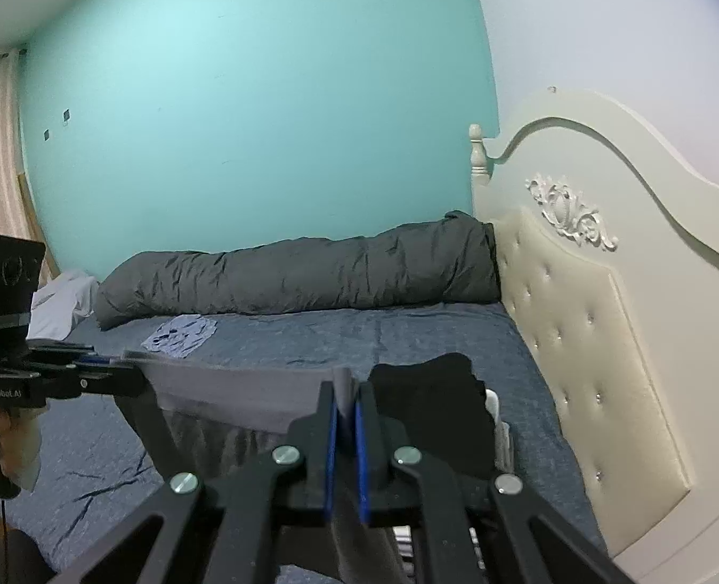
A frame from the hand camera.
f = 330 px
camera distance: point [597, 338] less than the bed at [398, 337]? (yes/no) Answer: Yes.
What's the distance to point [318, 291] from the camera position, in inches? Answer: Approximately 45 in.
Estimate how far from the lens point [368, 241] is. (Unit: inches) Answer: Approximately 47 in.
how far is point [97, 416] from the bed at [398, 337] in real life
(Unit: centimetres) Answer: Approximately 100 cm.
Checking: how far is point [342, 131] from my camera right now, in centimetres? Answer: Approximately 123 cm.
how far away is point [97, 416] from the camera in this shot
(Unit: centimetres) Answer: Approximately 73 cm.
